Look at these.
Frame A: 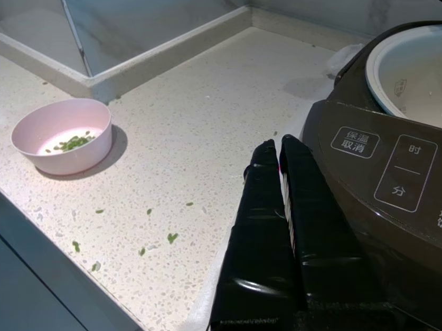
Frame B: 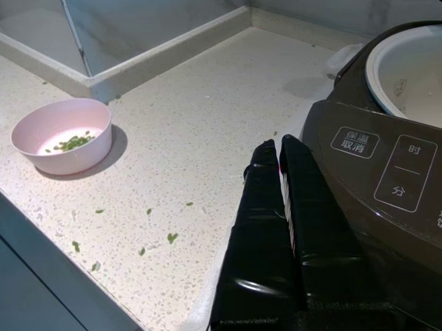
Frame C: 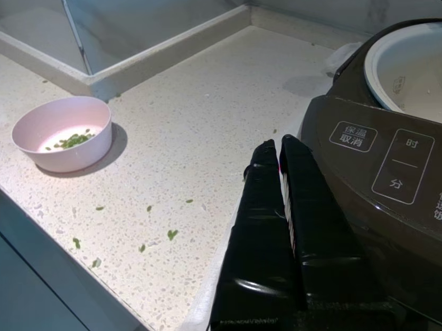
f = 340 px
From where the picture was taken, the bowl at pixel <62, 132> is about 50.5 cm away.
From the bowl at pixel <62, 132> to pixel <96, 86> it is 9.0 cm.
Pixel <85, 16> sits 49.7 cm from the camera.
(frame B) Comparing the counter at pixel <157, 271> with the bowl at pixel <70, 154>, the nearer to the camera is the counter.
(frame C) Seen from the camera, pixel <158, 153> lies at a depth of 46.9 cm.
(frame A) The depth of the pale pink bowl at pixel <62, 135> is 50.3 cm.
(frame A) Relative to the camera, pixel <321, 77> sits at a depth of 58.6 cm.
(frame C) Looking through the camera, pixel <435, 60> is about 34.2 cm away.
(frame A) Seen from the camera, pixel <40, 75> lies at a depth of 62.9 cm.
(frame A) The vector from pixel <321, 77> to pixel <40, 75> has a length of 49.3 cm.
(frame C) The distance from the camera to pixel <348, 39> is 63.3 cm.
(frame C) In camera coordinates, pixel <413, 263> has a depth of 14.1 cm.
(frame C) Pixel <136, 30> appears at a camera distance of 56.9 cm.
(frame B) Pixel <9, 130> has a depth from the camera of 52.8 cm.
